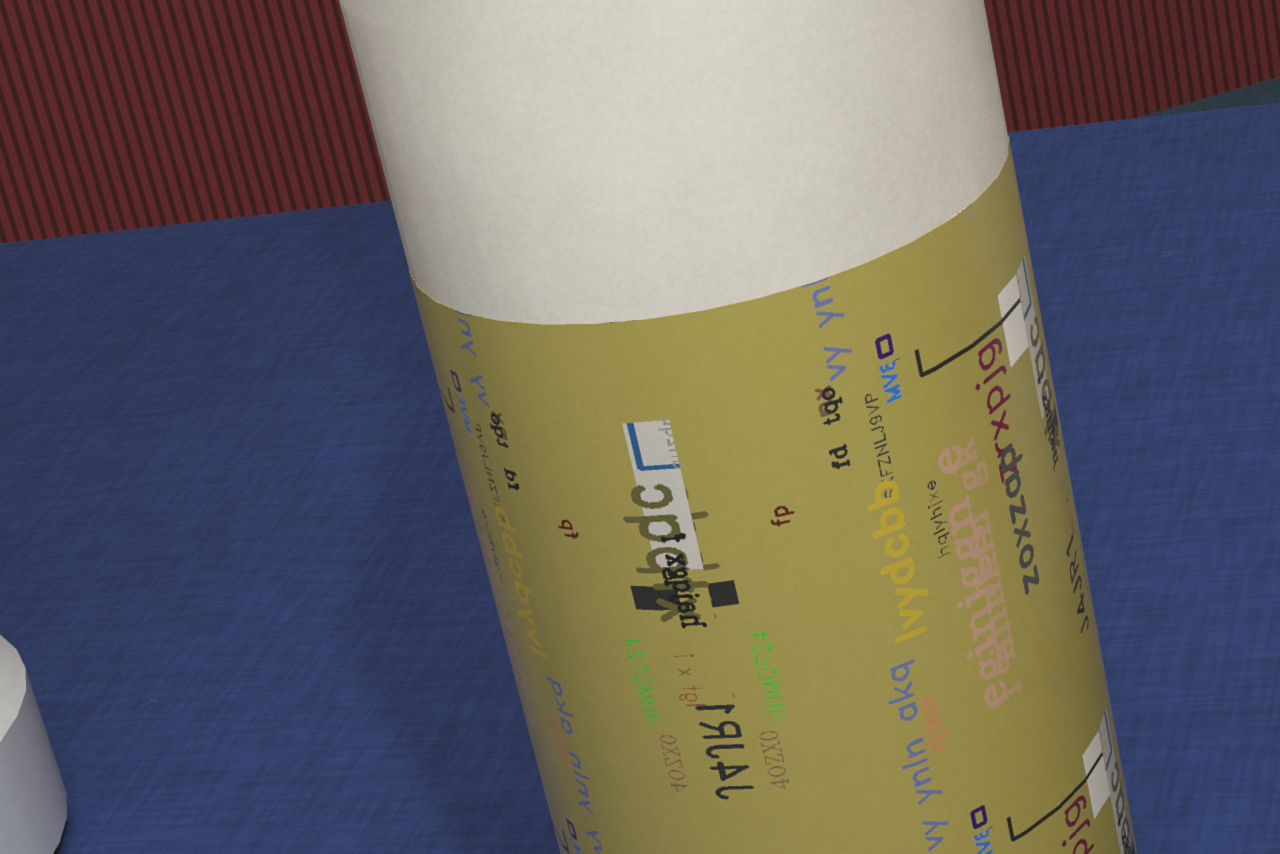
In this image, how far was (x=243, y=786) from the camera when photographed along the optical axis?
0.618 metres

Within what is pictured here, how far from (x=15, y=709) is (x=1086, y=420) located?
230 mm

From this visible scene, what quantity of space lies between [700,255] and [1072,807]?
9.5cm

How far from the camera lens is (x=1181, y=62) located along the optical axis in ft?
10.840

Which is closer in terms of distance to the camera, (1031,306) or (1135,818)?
(1031,306)

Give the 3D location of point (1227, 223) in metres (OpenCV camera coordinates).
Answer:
(0.136, -0.047, 0.766)

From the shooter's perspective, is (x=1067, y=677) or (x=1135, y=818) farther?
(x=1135, y=818)

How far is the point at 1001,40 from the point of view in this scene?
3254mm

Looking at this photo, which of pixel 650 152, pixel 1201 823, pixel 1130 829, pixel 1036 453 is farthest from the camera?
pixel 1201 823

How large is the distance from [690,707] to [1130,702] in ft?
0.636

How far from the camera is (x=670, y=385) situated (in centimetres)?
38.1

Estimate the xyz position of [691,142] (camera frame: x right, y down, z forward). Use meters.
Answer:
(0.006, -0.032, 0.369)

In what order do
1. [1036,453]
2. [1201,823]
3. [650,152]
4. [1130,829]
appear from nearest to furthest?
[650,152] → [1036,453] → [1130,829] → [1201,823]

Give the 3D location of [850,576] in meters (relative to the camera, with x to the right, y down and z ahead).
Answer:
(0.025, 0.018, 0.392)

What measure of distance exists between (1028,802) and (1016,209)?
0.074m

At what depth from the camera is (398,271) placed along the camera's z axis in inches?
33.71

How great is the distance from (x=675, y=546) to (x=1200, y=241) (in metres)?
0.393

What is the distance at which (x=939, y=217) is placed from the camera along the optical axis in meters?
0.385

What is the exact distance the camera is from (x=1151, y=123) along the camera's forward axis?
83.7 centimetres

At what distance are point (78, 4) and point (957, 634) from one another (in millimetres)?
2732

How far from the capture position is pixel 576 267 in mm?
378

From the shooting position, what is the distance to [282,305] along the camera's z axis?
33.53 inches
